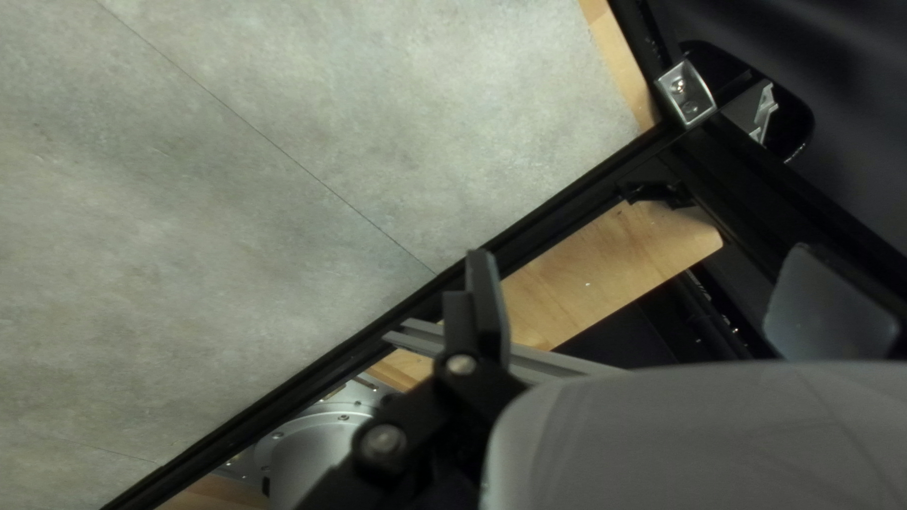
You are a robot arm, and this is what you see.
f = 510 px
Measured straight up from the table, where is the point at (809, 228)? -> Its height is 107 mm.
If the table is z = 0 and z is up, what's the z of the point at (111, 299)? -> Its height is 0 mm.
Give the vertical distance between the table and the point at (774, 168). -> Its height is 69 mm.
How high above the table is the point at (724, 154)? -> Its height is 45 mm.
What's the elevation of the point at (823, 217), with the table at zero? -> It's 106 mm up.
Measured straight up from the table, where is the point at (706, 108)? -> Its height is 16 mm.
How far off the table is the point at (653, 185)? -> Its height is 30 mm.
